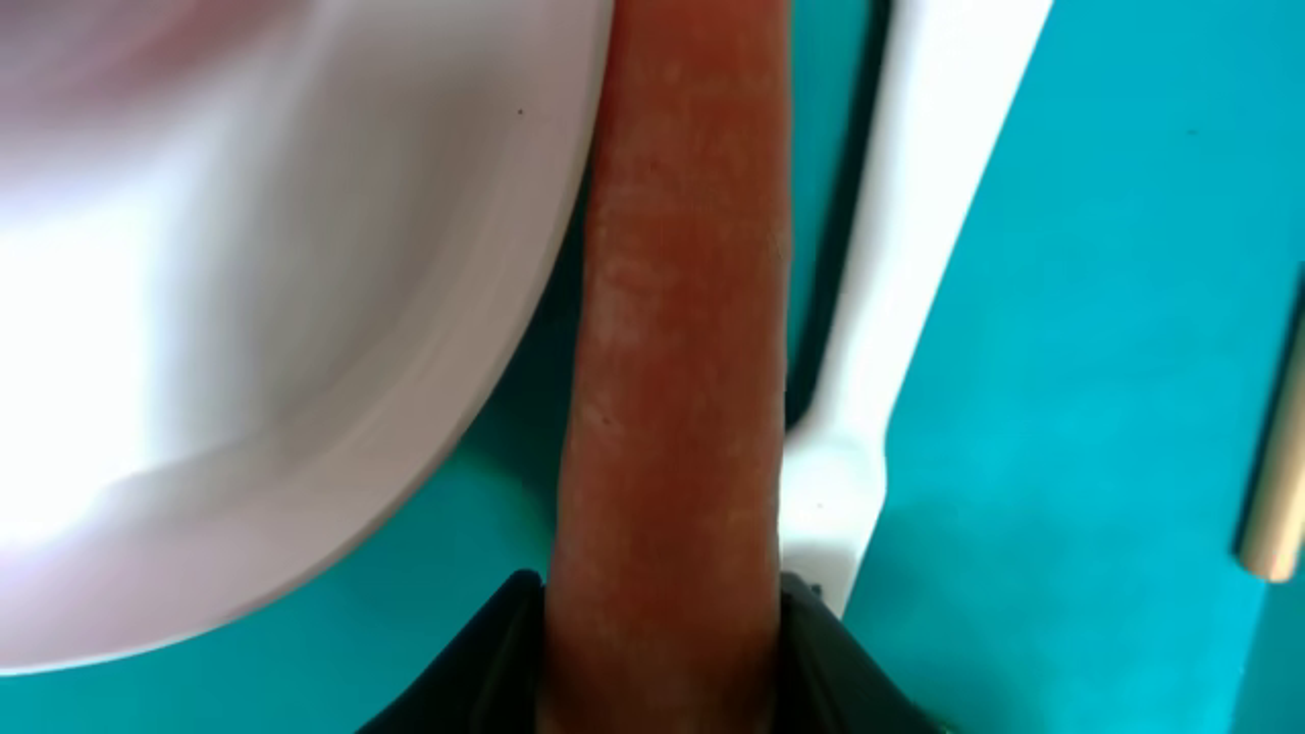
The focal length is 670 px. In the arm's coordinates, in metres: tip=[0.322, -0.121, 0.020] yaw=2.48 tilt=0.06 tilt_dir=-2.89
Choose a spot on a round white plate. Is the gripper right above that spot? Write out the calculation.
Round white plate: at (247, 306)
Going straight down, the gripper lands at: (645, 518)
Error right in the image ~ -0.057 m
Error up in the image ~ 0.039 m
Image right, in the arm's axes = (cos(yaw), sin(yaw)) = (cos(2.48), sin(2.48)) = (-0.789, 0.614)
Image up, in the arm's axes = (-sin(yaw), cos(yaw)) = (-0.614, -0.789)
Move = error right * image right + error up * image up = -0.057 * (-0.789, 0.614) + 0.039 * (-0.614, -0.789) = (0.021, -0.066) m
New position = tip + move = (0.322, -0.121) + (0.021, -0.066) = (0.343, -0.187) m
Length of the move = sqrt(0.021**2 + (-0.066)**2) = 0.069 m
Lined up (within 0.02 m)? 0.069 >= 0.02, so no
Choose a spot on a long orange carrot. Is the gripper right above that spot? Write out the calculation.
Long orange carrot: at (684, 347)
Going straight down, the gripper lands at: (645, 518)
Error right in the image ~ 0.004 m
Error up in the image ~ 0.042 m
Image right, in the arm's axes = (cos(yaw), sin(yaw)) = (cos(2.48), sin(2.48)) = (-0.789, 0.614)
Image up, in the arm's axes = (-sin(yaw), cos(yaw)) = (-0.614, -0.789)
Move = error right * image right + error up * image up = 0.004 * (-0.789, 0.614) + 0.042 * (-0.614, -0.789) = (-0.029, -0.031) m
New position = tip + move = (0.322, -0.121) + (-0.029, -0.031) = (0.293, -0.152) m
Length of the move = sqrt((-0.029)**2 + (-0.031)**2) = 0.042 m
Lined up (within 0.02 m)? 0.042 >= 0.02, so no
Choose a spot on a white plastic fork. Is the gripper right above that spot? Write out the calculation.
White plastic fork: at (908, 245)
Going straight down, the gripper lands at: (645, 518)
Error right in the image ~ 0.036 m
Error up in the image ~ 0.048 m
Image right, in the arm's axes = (cos(yaw), sin(yaw)) = (cos(2.48), sin(2.48)) = (-0.789, 0.614)
Image up, in the arm's axes = (-sin(yaw), cos(yaw)) = (-0.614, -0.789)
Move = error right * image right + error up * image up = 0.036 * (-0.789, 0.614) + 0.048 * (-0.614, -0.789) = (-0.058, -0.016) m
New position = tip + move = (0.322, -0.121) + (-0.058, -0.016) = (0.264, -0.137) m
Length of the move = sqrt((-0.058)**2 + (-0.016)**2) = 0.060 m
Lined up (within 0.02 m)? 0.060 >= 0.02, so no
